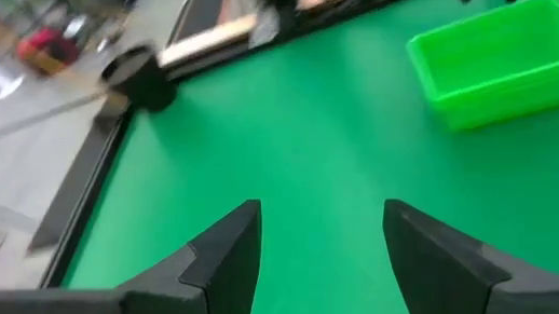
1. how much further does the gripper need to advance to be level with the green basket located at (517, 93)
(Unit: mm)
approx. 250 mm
2. From the wrist camera, does the green basket show up left or right of the gripper?
right
